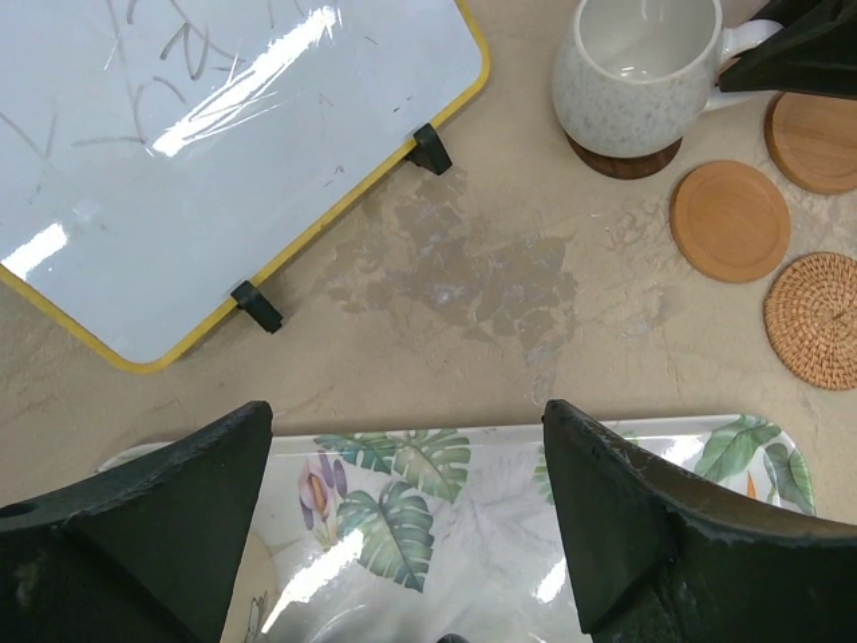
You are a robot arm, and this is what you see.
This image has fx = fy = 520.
If the gripper needs to reach the off-white cup near (638, 63), does it go right or left from the camera's viewpoint?
a: right
b: left
Answer: a
Compared with panning right, does panning the camera left carry less or more chance of the dark brown round wooden coaster near (644, 166) blocking the middle of the view?
a: more
b: less
Answer: b
